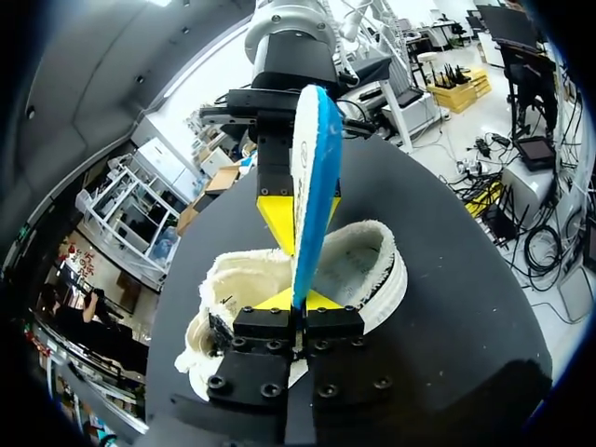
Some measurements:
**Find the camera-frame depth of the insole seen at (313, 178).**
66 mm

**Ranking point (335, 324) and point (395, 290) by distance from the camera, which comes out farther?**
Point (395, 290)

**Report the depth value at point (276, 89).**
122 mm

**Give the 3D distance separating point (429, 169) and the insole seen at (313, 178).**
1389 mm

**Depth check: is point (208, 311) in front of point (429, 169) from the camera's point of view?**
Yes

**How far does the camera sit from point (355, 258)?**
166 mm

